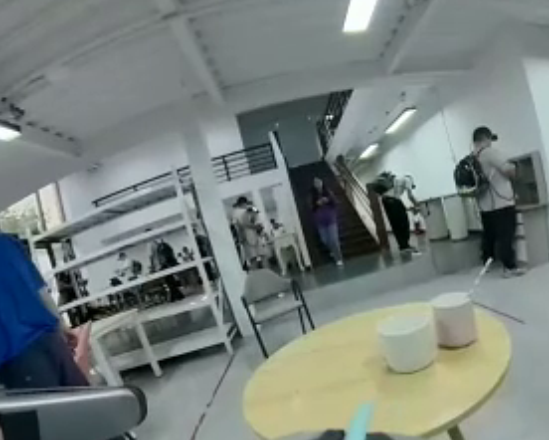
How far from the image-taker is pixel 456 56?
3738 millimetres

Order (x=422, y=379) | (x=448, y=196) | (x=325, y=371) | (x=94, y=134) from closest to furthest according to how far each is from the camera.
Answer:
(x=422, y=379), (x=325, y=371), (x=94, y=134), (x=448, y=196)

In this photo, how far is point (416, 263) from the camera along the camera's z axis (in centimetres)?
376.9

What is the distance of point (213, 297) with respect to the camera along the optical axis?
3.278 metres

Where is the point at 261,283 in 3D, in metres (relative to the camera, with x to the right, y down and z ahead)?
(-0.132, 0.591, 2.820)

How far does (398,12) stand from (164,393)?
4.486m

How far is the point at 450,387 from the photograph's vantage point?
0.385m

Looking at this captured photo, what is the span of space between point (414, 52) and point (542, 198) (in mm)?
2494

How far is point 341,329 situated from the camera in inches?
32.96

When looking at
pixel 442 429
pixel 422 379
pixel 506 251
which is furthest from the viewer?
pixel 506 251

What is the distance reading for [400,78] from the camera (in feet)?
12.698

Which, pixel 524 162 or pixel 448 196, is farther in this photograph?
pixel 448 196

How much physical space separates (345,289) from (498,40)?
392.1 cm

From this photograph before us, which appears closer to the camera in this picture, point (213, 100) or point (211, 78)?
point (211, 78)

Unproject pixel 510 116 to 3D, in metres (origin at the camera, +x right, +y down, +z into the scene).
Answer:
(2.881, -1.489, 3.113)

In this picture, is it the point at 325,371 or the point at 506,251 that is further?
the point at 506,251

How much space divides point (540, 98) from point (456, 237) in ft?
8.362

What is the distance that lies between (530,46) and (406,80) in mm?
1707

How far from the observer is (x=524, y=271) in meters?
2.595

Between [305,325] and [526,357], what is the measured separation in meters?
2.260

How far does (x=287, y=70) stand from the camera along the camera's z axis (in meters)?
3.841

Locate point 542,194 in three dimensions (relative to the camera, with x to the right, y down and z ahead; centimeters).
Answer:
(302.6, -46.0, 266.8)

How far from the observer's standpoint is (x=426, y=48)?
352.9cm
